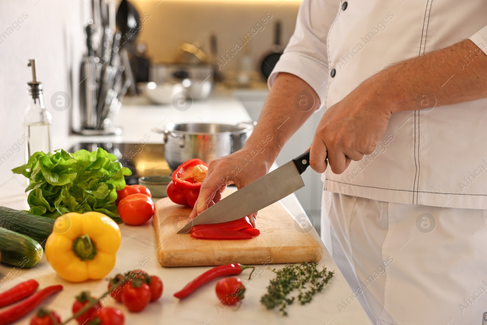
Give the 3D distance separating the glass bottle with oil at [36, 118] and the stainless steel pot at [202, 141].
0.43 metres.
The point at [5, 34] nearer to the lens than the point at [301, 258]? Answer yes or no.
No.
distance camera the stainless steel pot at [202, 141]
1.77 metres.
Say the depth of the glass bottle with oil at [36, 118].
1.61 metres.
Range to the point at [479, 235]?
1.33 metres.
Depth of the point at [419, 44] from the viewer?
1.35 metres.
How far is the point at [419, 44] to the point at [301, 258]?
0.50 metres.
